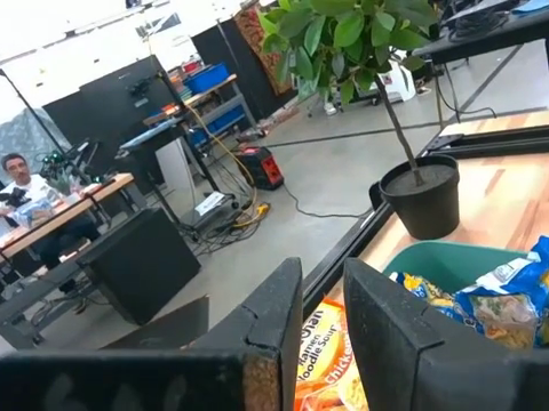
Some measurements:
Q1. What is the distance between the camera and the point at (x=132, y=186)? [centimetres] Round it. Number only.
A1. 285

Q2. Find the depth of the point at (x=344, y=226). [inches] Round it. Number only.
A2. 95

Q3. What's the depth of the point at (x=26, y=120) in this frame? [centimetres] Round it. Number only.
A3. 370

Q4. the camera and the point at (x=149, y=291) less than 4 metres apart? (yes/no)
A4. Yes.

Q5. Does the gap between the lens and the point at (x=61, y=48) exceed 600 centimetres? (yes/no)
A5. No.

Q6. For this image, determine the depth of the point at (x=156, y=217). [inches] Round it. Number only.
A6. 101

